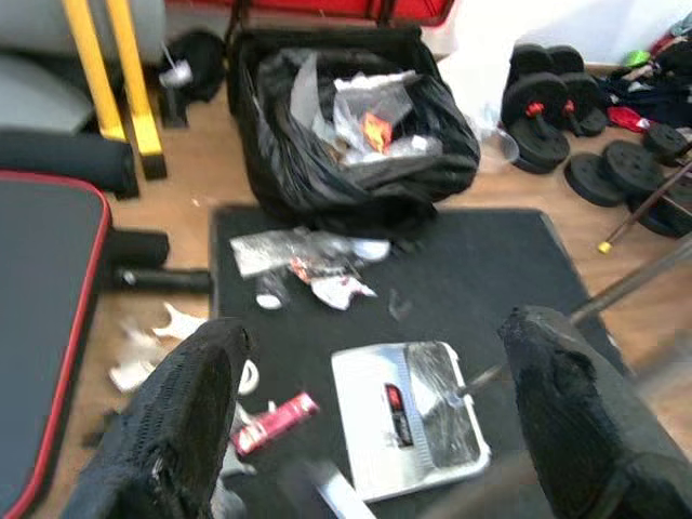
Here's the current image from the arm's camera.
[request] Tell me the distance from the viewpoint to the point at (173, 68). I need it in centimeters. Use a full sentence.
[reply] The z-distance from the camera to the point at (173, 68) is 116.4 cm.
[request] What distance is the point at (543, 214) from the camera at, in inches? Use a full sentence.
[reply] The point at (543, 214) has a depth from the camera of 49.9 in.
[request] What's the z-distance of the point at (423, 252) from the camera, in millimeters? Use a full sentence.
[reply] From where the picture was taken, the point at (423, 252) is about 1072 mm away.
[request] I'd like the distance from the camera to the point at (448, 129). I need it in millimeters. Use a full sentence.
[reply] In camera coordinates, the point at (448, 129) has a depth of 1009 mm.
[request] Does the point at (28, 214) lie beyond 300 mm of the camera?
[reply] Yes.
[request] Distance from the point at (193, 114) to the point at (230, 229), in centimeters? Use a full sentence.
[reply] As the crow flies, the point at (230, 229) to the point at (193, 114) is 42.0 cm.
